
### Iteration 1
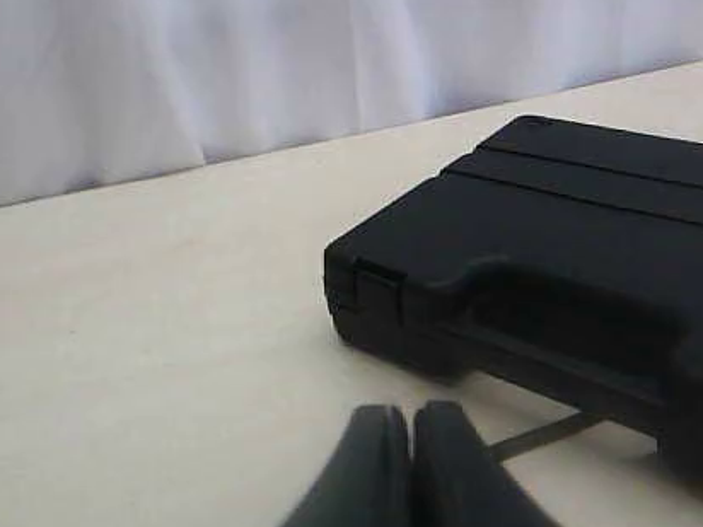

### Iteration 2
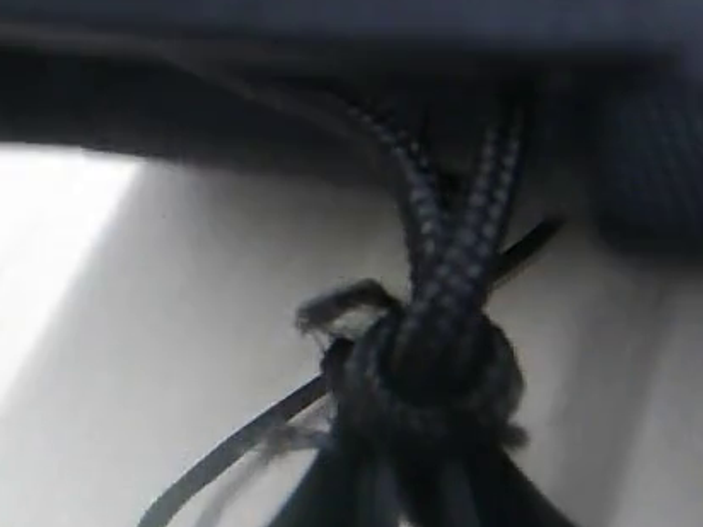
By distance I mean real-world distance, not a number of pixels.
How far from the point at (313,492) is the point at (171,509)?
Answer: My estimate is 7.1 inches.
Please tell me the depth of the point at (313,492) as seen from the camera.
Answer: I'd say 3.6 inches.
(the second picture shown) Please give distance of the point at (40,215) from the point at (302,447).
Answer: I get 5.9 inches.
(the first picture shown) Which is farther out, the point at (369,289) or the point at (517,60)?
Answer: It would be the point at (517,60).
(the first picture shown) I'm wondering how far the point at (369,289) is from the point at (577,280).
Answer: approx 4.0 inches
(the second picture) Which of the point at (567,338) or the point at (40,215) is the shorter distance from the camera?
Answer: The point at (567,338), it seems.
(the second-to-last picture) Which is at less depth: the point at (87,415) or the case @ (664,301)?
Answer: the case @ (664,301)
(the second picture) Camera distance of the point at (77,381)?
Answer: Its depth is about 11.3 inches.
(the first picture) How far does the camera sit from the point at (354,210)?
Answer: 23.0 inches or so.
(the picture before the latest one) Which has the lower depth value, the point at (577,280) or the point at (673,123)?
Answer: The nearer one is the point at (577,280).
